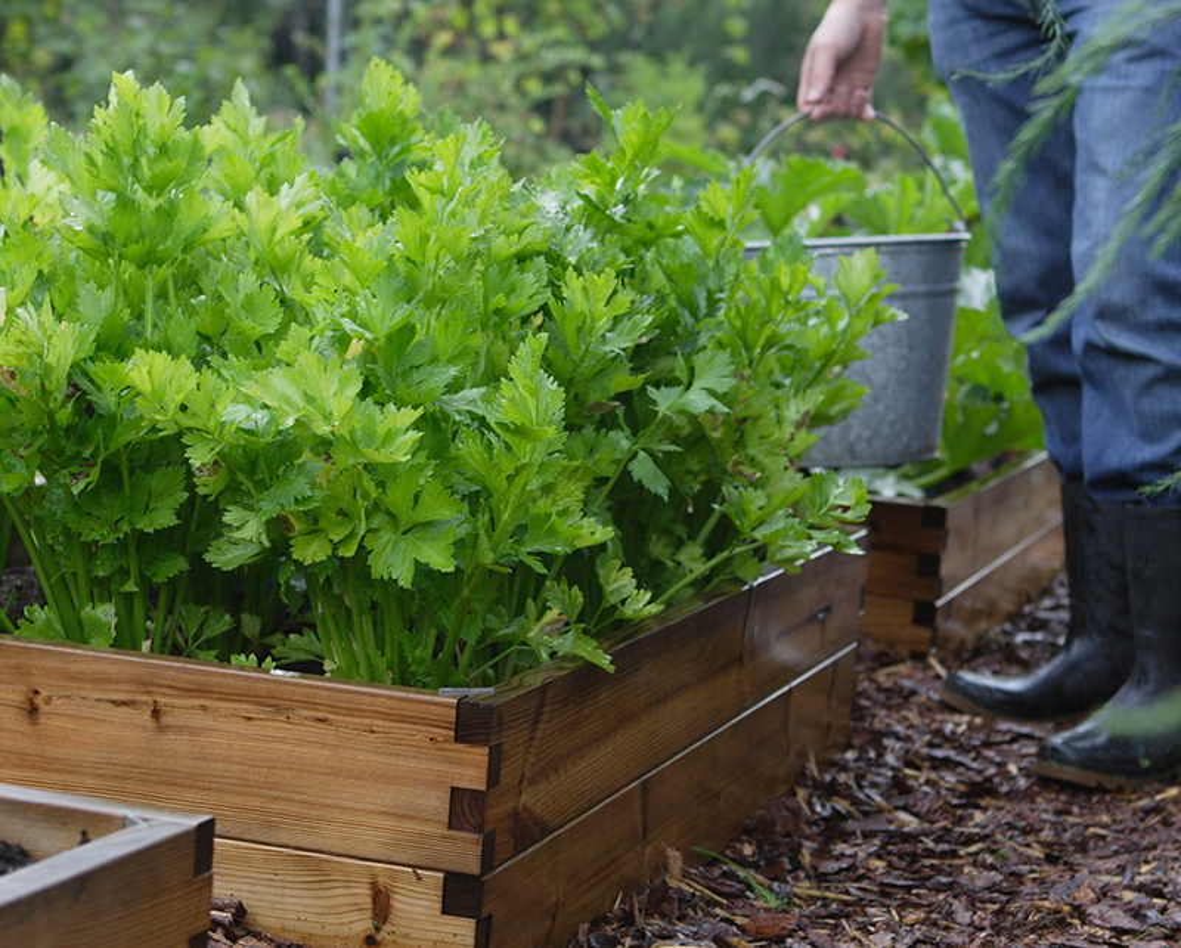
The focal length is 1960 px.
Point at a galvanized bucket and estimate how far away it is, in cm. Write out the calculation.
Pixel: (895, 343)
Edges: (892, 464), (904, 130)
Apparent size = √((904 − 892)² + (464 − 130)²) = 334 px
Real size ≈ 44.9 cm
Distance = focal length × real size ÷ apparent size = 1960 × 44.9 ÷ 334 = 263.5 cm
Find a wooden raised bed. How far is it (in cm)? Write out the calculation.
Pixel: (963, 555)
Edges: (865, 628), (1057, 486)
Apparent size = √((1057 − 865)² + (628 − 486)²) = 239 px
Real size ≈ 34.2 cm
Distance = focal length × real size ÷ apparent size = 1960 × 34.2 ÷ 239 = 280.5 cm
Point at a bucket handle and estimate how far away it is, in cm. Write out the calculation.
Pixel: (896, 129)
Edges: (772, 129), (958, 203)
Apparent size = √((958 − 772)² + (203 − 129)²) = 200 px
Real size ≈ 26.6 cm
Distance = focal length × real size ÷ apparent size = 1960 × 26.6 ÷ 200 = 260.7 cm
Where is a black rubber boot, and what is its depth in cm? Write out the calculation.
Pixel: (1085, 629)
Edges: (1026, 721), (1124, 508)
Apparent size = √((1124 − 1026)² + (721 − 508)²) = 234 px
Real size ≈ 29.0 cm
Distance = focal length × real size ÷ apparent size = 1960 × 29.0 ÷ 234 = 242.9 cm
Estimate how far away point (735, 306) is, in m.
1.974
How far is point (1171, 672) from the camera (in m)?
2.245
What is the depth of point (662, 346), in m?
1.925
